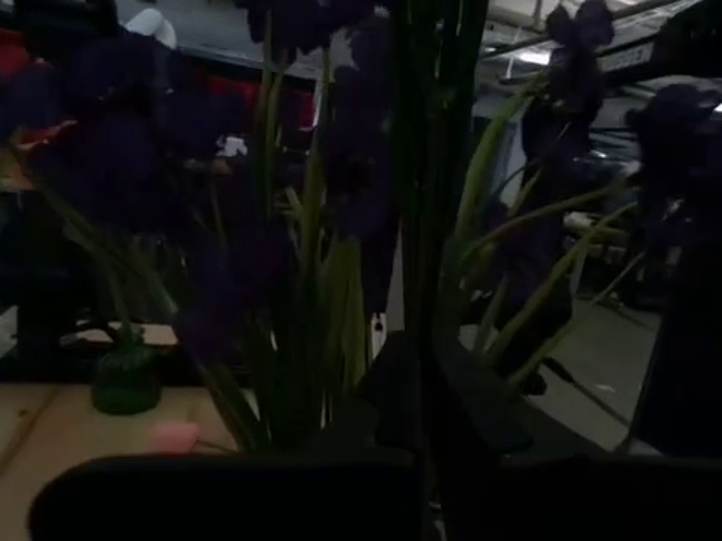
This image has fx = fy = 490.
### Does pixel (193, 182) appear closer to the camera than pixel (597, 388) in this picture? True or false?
true

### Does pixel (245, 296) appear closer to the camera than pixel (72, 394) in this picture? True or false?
true

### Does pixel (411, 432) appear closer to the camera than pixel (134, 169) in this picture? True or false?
true

